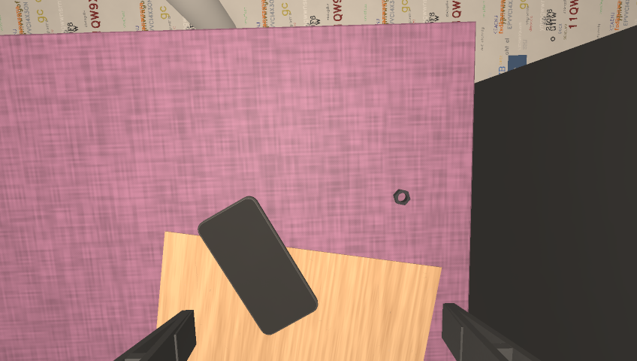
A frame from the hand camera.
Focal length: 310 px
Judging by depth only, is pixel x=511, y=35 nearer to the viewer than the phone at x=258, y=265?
nope
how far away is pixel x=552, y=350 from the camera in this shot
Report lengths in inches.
Looks like 22.5 inches.
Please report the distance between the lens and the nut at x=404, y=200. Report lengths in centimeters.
36.1 centimeters from the camera.
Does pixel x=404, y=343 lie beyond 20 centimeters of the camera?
yep
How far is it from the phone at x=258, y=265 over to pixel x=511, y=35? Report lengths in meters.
1.008 meters or so.
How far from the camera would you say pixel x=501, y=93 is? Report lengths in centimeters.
Roughly 69.5 centimeters.
